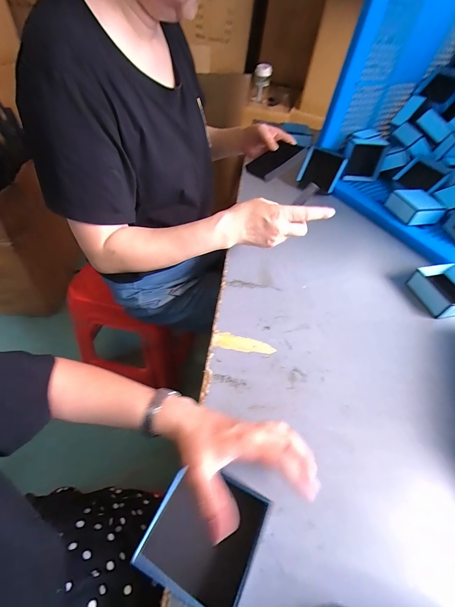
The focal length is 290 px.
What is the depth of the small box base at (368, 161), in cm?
81.6
